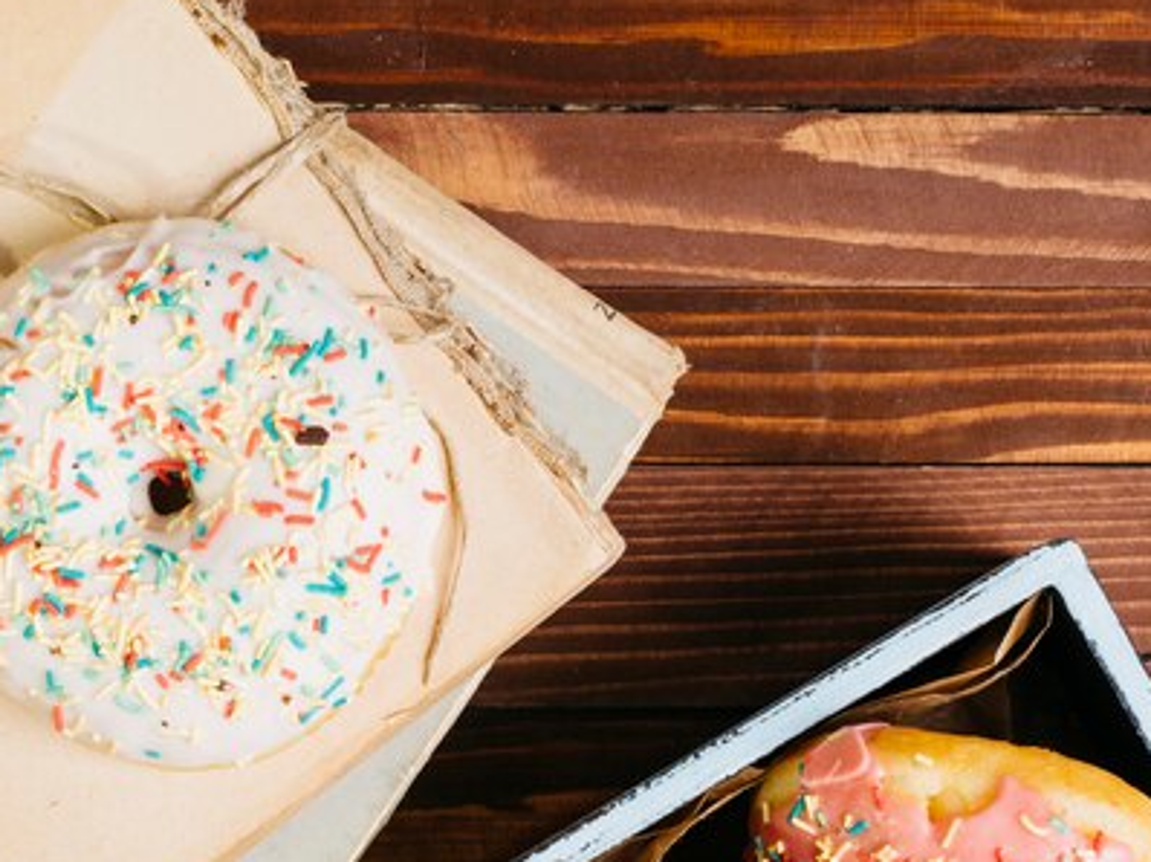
Q: Find the depth of the white frosted donut at pixel (174, 490). I need it in centimeters. Leave out the unit.
A: 49.0
Q: Find the depth of pixel (976, 238). I need it in centimeters. Leave out the unit.
A: 57.4
Q: Find the depth of pixel (443, 148). I need it in centimeters. Leave out the unit.
A: 57.2
Q: Find the depth of pixel (244, 380). I need it in centimeters. Leave out the unit.
A: 46.3
